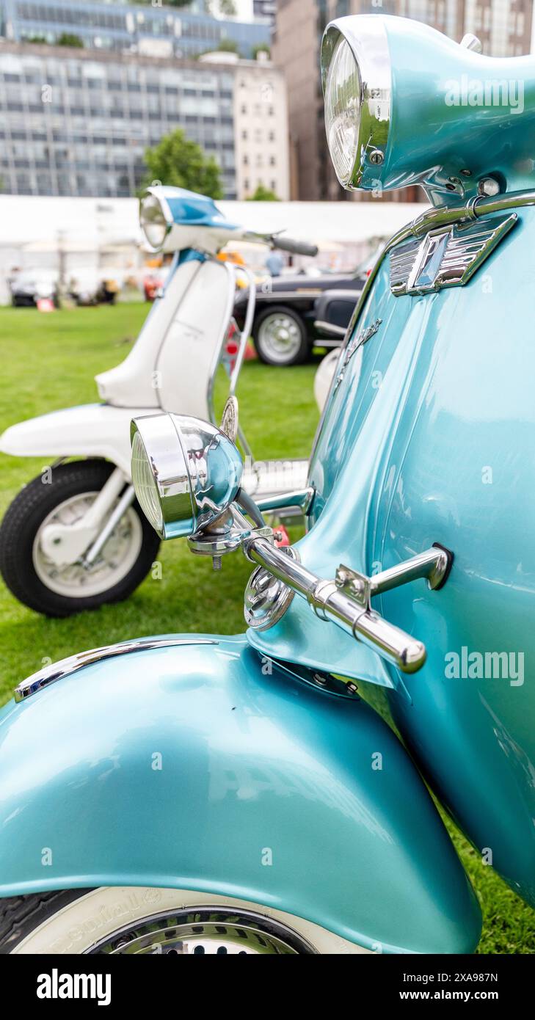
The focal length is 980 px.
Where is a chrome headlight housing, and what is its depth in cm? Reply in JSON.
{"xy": [357, 98], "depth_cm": 77.1}
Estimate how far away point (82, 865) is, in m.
0.777
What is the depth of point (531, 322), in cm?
77.9
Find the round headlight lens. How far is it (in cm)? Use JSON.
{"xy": [343, 110], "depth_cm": 81.9}
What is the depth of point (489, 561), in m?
0.772
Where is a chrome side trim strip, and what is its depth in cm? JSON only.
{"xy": [98, 656], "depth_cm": 90.3}
